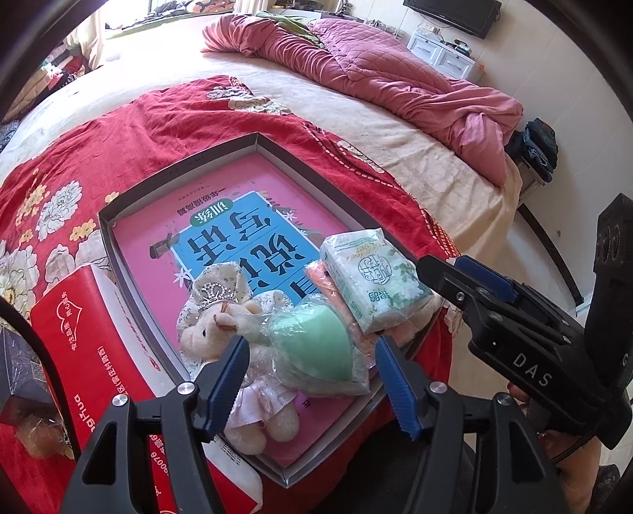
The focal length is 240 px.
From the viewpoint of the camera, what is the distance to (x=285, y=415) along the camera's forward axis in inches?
5.40

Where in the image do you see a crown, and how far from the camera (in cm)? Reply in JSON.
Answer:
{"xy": [213, 294], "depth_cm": 16.5}

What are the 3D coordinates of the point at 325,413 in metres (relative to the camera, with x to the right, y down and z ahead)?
(0.009, 0.109, 0.171)

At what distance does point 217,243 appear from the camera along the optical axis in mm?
221

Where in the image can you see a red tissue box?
[83, 344]

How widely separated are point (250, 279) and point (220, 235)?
0.058 metres

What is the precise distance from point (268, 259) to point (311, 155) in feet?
0.601

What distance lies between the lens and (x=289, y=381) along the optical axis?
147 millimetres

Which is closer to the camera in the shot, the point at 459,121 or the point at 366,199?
the point at 366,199

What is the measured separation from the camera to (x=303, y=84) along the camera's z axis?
49.2cm

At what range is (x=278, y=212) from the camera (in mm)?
254

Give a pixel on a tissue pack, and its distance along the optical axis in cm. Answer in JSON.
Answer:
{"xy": [372, 277], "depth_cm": 16.3}

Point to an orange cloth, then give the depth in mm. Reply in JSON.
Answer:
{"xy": [336, 297], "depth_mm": 179}

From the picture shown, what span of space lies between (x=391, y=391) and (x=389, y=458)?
150 millimetres

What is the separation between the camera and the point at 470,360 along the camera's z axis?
81.8 cm

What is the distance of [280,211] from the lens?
0.255 m

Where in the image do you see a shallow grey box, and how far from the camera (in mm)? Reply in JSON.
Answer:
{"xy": [277, 148], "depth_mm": 270}

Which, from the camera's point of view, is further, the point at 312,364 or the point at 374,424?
the point at 374,424

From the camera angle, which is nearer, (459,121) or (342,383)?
(342,383)

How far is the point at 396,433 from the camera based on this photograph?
19.0cm

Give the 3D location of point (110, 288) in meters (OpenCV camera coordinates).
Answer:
(-0.140, 0.008, 0.124)

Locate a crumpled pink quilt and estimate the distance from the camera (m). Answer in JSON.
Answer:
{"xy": [380, 75], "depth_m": 0.462}

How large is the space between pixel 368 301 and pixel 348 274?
0.95 inches
